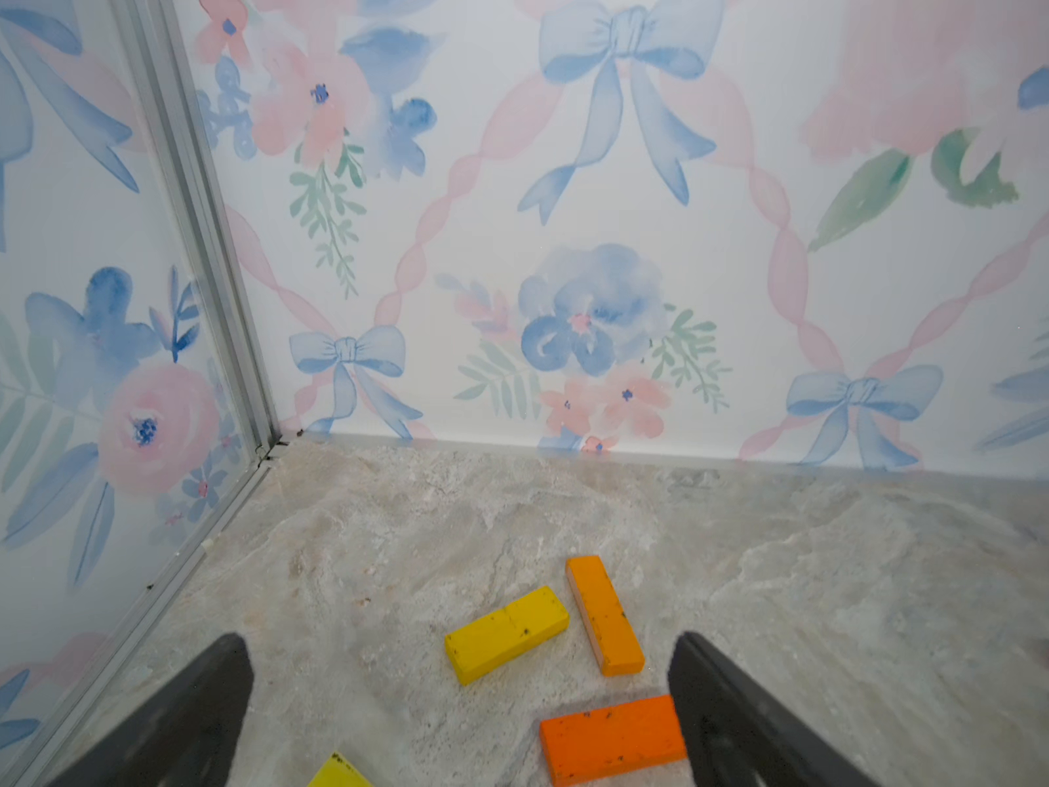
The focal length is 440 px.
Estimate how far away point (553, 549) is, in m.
0.396
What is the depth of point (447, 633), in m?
0.334
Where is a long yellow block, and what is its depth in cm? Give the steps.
Position in the image: (513, 629)
Edge pixels: (452, 662), (561, 603)
Apparent size = √((561 − 452)² + (662 − 603)²) = 124 px
True size ≈ 9.1 cm
Distance = focal length × true size ÷ apparent size = 440 × 9.1 ÷ 124 = 32.3 cm
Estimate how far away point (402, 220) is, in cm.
44.6
